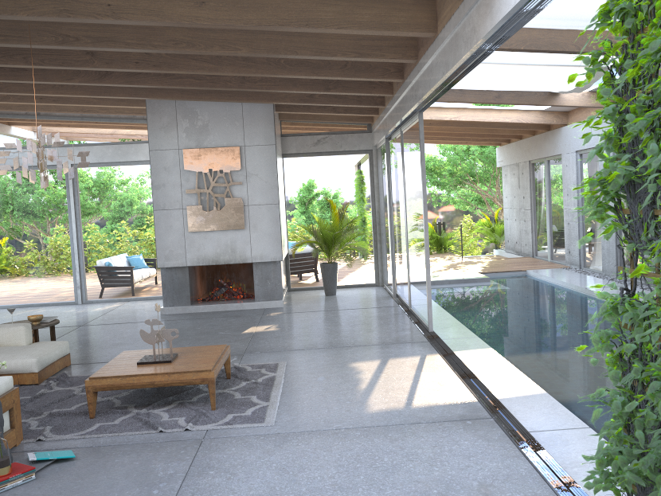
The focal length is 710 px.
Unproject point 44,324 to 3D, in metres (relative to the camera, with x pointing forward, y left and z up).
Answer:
(8.38, 3.32, -0.89)

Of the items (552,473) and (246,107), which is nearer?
(552,473)

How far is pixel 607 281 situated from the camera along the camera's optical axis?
12.5 metres

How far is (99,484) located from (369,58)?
16.2 ft

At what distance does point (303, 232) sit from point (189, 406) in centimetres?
800

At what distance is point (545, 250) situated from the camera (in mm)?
17005

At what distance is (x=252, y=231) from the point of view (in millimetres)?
11668

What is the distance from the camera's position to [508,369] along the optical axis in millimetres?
6706

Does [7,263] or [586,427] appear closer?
[586,427]

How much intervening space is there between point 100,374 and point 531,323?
5657 millimetres

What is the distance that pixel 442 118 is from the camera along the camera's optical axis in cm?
1503

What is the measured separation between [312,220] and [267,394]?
7758 mm

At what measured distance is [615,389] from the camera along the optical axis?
2702mm

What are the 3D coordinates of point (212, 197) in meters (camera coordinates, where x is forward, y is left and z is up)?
(11.59, 1.92, 0.82)

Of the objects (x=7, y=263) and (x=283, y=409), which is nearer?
(x=283, y=409)

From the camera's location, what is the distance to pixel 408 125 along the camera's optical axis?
31.5 feet

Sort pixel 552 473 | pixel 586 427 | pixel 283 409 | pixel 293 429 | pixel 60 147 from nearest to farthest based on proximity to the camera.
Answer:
pixel 552 473 → pixel 586 427 → pixel 293 429 → pixel 283 409 → pixel 60 147

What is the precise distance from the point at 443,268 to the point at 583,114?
4606mm

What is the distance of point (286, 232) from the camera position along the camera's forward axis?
1360 centimetres

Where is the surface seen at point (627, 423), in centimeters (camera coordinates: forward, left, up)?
(271, -116, -69)

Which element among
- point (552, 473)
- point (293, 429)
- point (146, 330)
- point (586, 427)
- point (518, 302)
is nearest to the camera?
point (552, 473)

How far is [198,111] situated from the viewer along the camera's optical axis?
11534mm

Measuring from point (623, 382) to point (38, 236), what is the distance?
42.7 feet
